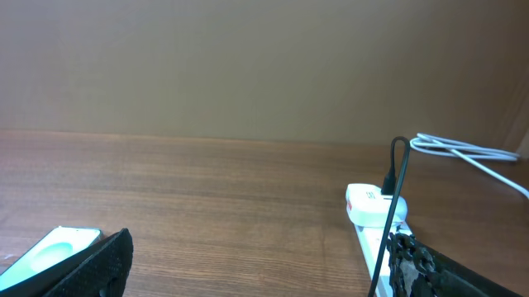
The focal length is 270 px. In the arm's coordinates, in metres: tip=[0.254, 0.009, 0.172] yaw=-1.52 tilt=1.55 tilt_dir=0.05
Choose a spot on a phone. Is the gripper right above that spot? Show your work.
Phone: pixel (67, 239)
Where the gripper would land: below the image
Error right in the image: about -0.237 m
Error up in the image: about 0.178 m
Image right, in the arm's axes = (cos(yaw), sin(yaw)) = (cos(-1.52), sin(-1.52)) = (0.051, -0.999)
Image up, in the arm's axes = (-sin(yaw), cos(yaw)) = (0.999, 0.051)
Move = error right * image right + error up * image up = -0.237 * (0.051, -0.999) + 0.178 * (0.999, 0.051) = (0.166, 0.246) m
Goal = tip + move = (0.254, 0.009) + (0.166, 0.246) = (0.420, 0.255) m
Distance to move = sqrt(0.166^2 + 0.246^2) = 0.297 m
Lined up (within 0.02 m)? 0.297 >= 0.02, so no
